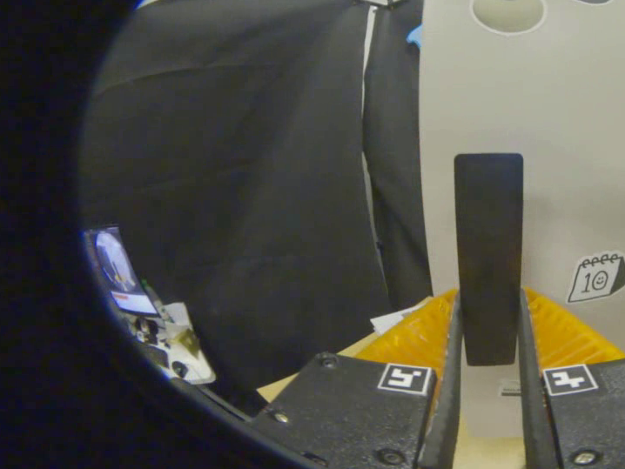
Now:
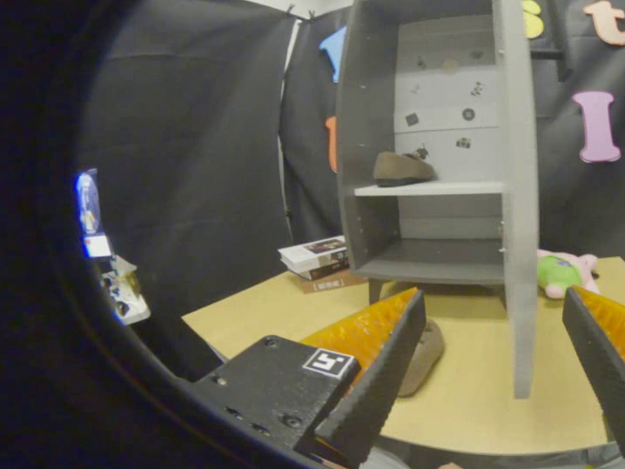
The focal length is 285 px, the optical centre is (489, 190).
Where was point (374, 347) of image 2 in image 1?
on the gripper
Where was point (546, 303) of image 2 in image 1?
out of view
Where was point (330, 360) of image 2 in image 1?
on the gripper
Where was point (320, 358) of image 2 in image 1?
on the gripper
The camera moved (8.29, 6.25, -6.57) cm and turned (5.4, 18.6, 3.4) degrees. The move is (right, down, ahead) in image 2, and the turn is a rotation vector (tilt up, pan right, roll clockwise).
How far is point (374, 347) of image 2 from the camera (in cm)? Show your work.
Same point in image 1: it moves with the camera, so can't triangulate
Depth ≈ 8.9 cm
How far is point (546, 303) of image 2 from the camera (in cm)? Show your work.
Same point in image 1: out of view, so can't triangulate
Depth ≈ 48.6 cm
